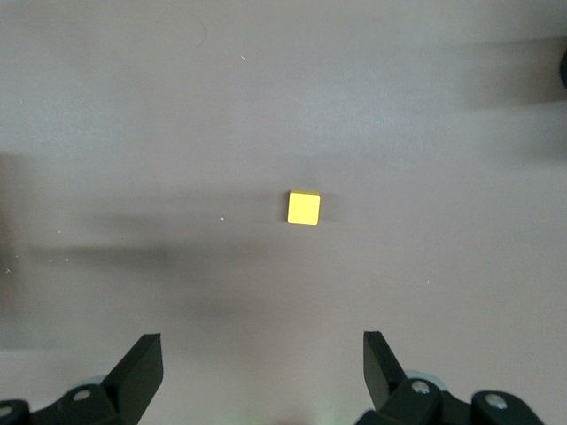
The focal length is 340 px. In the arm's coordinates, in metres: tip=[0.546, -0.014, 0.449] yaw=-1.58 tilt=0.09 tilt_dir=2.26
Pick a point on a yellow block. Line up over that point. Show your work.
Yellow block: at (303, 208)
Going straight down, the gripper lands at: (293, 207)
Gap right in the picture ~ 0.016 m
Gap up in the picture ~ -0.002 m
Picture right, in the arm's axes = (cos(yaw), sin(yaw)) = (cos(-1.58), sin(-1.58)) = (-0.009, -1.000)
Picture up, in the arm's axes = (-sin(yaw), cos(yaw)) = (1.000, -0.009)
Move = gap right * picture right + gap up * picture up = 0.016 * (-0.009, -1.000) + (-0.002) * (1.000, -0.009) = (-0.002, -0.016) m
New position = tip + move = (0.546, -0.014) + (-0.002, -0.016) = (0.544, -0.030) m
Length of the move = sqrt((-0.002)**2 + (-0.016)**2) = 0.016 m
Already lined up (within 0.02 m)? 0.016 < 0.02, so yes
